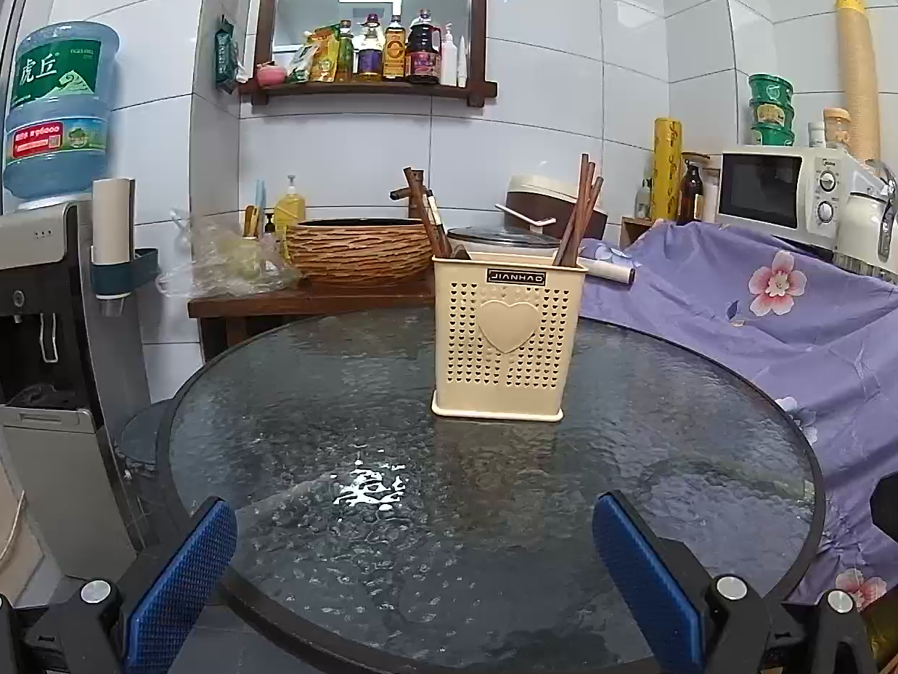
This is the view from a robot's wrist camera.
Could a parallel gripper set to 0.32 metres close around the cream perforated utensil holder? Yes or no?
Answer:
Yes
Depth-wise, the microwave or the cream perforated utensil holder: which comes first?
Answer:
cream perforated utensil holder
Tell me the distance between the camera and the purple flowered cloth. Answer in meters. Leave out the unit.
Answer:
0.739
